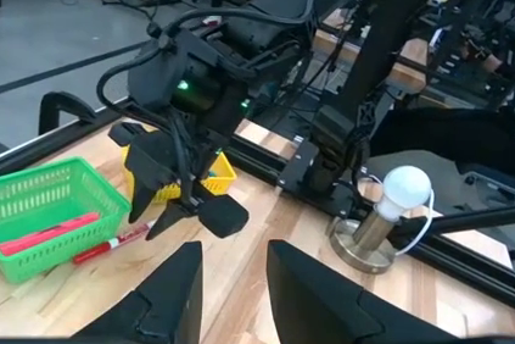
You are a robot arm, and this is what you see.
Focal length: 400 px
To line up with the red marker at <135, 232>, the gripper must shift left.
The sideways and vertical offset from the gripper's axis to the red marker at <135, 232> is 0.095 m left and 0.161 m down.
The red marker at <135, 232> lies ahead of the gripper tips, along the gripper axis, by 0.350 m.
